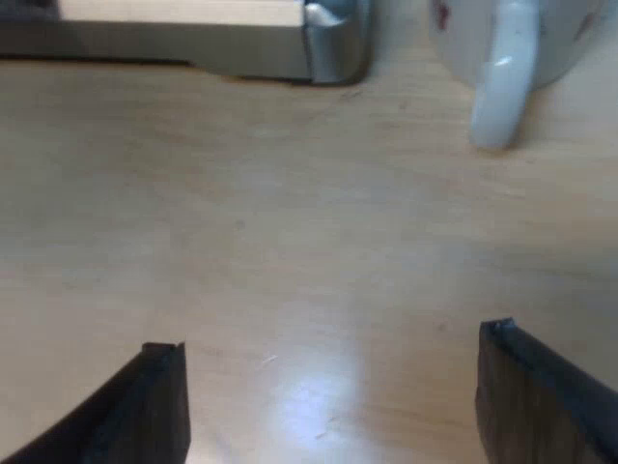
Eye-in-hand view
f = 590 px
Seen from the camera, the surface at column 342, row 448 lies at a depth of 28.2 cm.
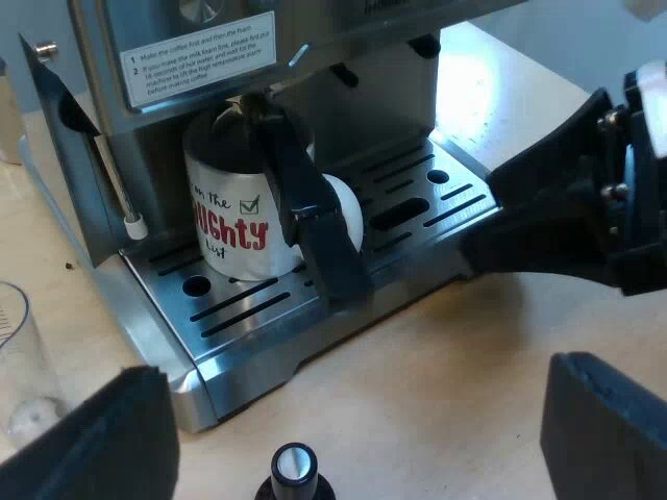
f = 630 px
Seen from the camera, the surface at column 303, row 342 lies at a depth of 42.1 cm.
